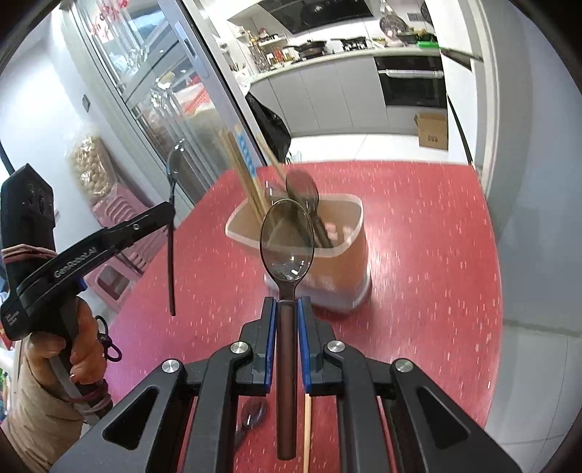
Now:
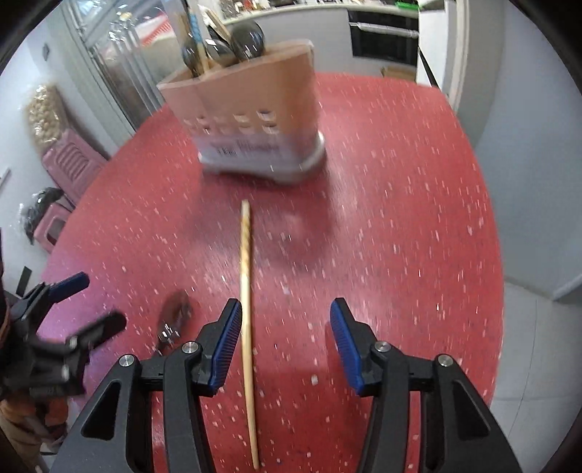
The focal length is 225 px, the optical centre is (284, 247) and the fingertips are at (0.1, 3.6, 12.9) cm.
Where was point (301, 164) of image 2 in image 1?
[352, 302]
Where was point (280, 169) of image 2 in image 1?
[335, 305]
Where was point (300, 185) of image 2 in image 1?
[350, 315]
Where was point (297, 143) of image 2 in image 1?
[350, 291]
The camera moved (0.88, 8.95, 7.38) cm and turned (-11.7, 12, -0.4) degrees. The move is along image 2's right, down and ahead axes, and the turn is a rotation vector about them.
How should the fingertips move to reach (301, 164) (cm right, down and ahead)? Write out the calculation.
Same point in image 1: (352, 302)
Lens distortion: too large to triangulate
Depth ≈ 18.9 cm
Right of the camera ≈ 1.5 cm
Down from the camera ≈ -7.4 cm
Offset = (right, down, depth) − fingertips = (1.5, -7.4, 18.9) − (0.1, 3.6, 12.9) = (1.4, -11.0, 6.0) cm
Between the fingers? no
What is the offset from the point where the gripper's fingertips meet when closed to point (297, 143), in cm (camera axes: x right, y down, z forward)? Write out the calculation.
Same point in image 1: (350, 291)
Lens distortion: too large to triangulate
Depth ≈ 16.8 cm
Right of the camera ≈ 1.1 cm
Down from the camera ≈ -8.5 cm
Offset = (right, down, depth) − fingertips = (1.1, -8.5, 16.8) − (0.1, 3.6, 12.9) = (1.0, -12.1, 3.9) cm
Between the fingers? no
